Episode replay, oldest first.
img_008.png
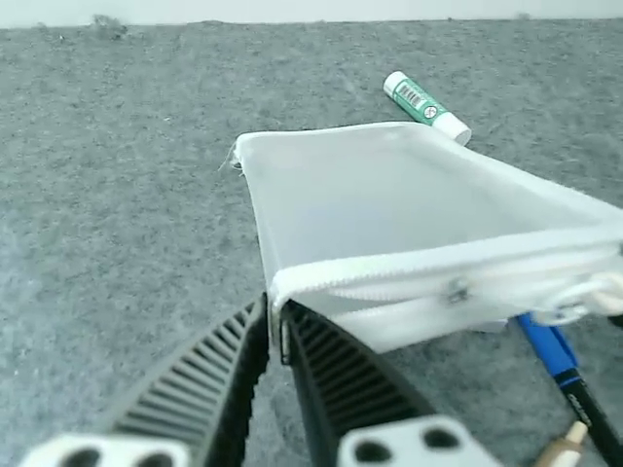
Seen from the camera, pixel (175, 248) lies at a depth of 11.6in.
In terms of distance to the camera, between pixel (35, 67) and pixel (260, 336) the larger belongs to pixel (35, 67).
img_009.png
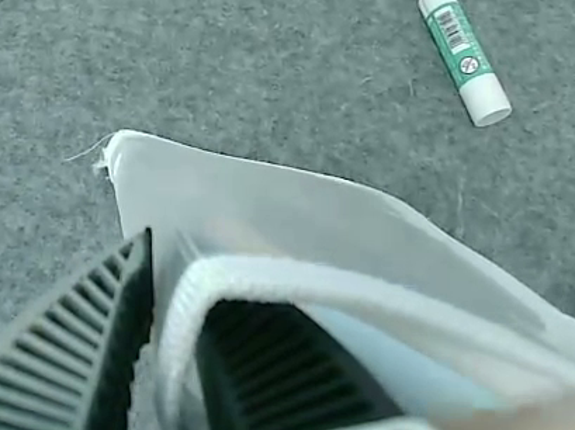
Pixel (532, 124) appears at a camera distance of 16.1in.
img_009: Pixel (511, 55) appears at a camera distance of 16.9in.
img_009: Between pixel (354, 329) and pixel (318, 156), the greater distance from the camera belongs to pixel (318, 156).
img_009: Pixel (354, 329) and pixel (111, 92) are 10.4in apart.
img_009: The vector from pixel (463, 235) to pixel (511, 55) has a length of 5.6in.
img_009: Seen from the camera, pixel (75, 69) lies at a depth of 13.3in.
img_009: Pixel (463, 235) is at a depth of 14.2in.
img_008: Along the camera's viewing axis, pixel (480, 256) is 5.5in out.
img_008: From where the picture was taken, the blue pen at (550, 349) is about 9.0in away.
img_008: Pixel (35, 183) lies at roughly 12.9in from the camera.
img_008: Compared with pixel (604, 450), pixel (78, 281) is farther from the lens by 3.1in.
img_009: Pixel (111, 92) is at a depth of 13.4in.
